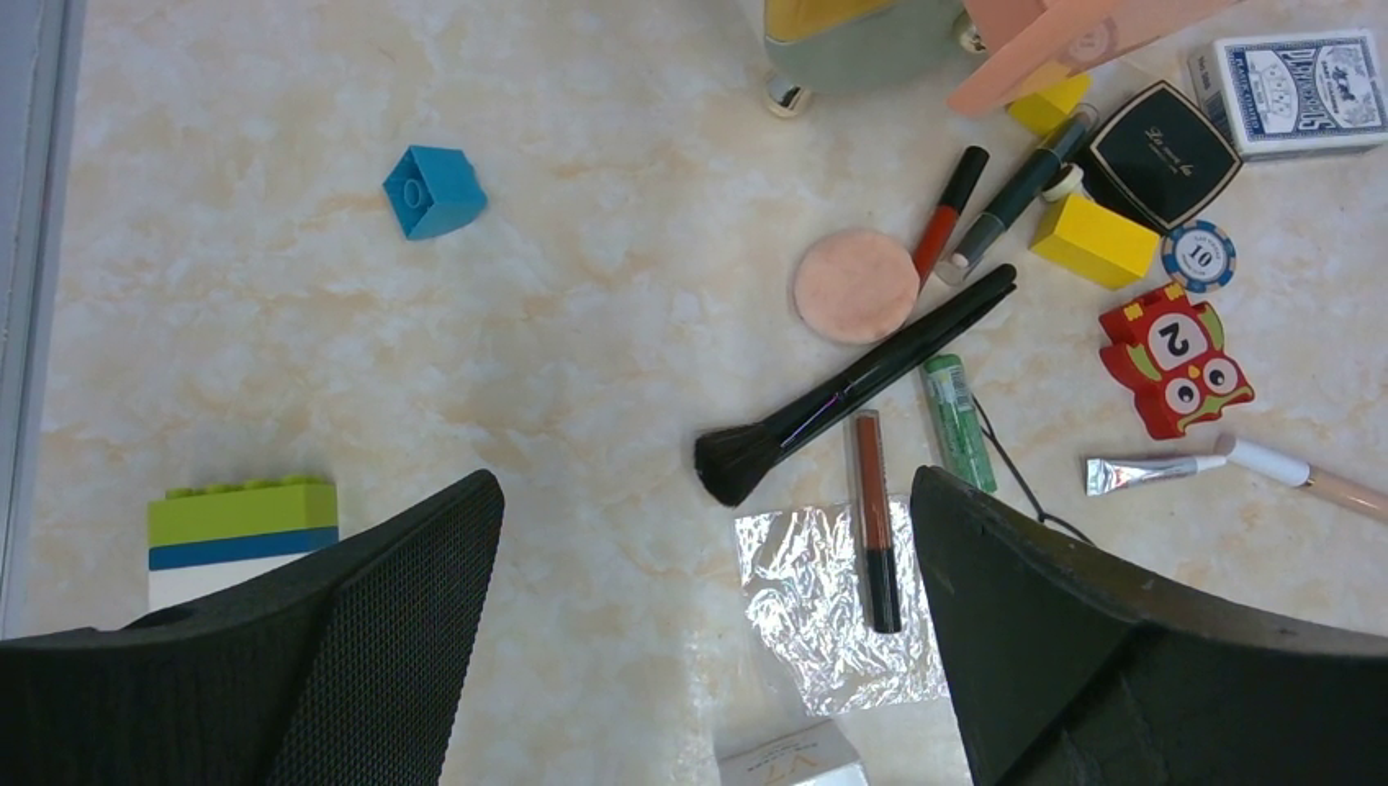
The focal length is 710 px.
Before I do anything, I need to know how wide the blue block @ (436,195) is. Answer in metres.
0.04

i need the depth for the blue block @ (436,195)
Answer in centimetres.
32

